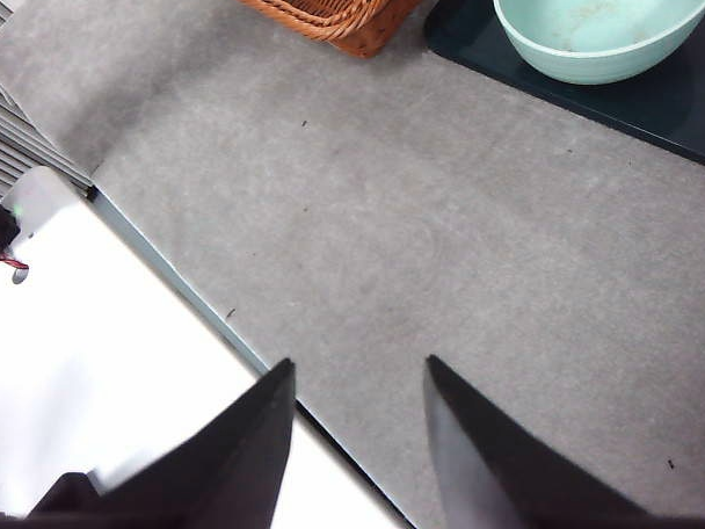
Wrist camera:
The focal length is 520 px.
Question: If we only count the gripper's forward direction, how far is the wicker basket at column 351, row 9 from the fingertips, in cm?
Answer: about 27.7 cm

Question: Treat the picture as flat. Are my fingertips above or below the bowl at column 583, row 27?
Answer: below

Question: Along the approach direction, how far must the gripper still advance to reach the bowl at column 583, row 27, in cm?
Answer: about 27.4 cm

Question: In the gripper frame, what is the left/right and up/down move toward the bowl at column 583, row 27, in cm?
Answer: right by 15.0 cm / up by 8.3 cm

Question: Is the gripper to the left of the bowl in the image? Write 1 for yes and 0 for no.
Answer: 1

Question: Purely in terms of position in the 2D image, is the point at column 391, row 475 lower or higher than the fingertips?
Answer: lower

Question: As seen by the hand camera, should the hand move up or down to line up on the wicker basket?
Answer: up

